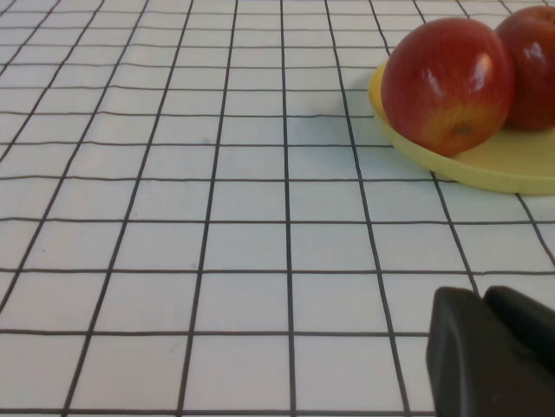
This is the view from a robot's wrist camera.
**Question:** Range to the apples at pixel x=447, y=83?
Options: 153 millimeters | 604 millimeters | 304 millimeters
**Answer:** 304 millimeters

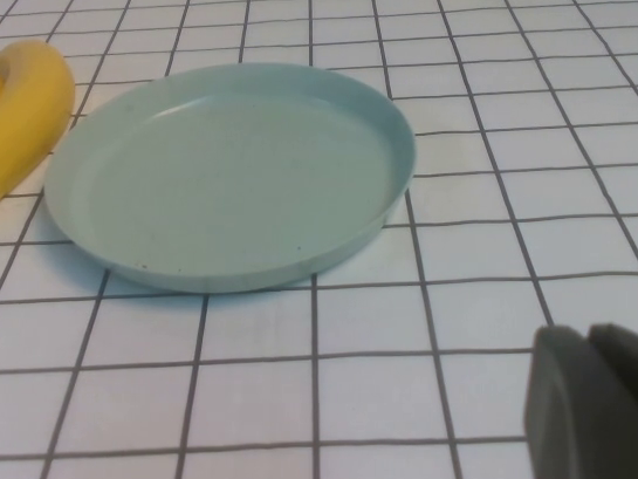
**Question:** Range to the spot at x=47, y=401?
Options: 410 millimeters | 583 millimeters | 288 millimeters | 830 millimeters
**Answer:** 288 millimeters

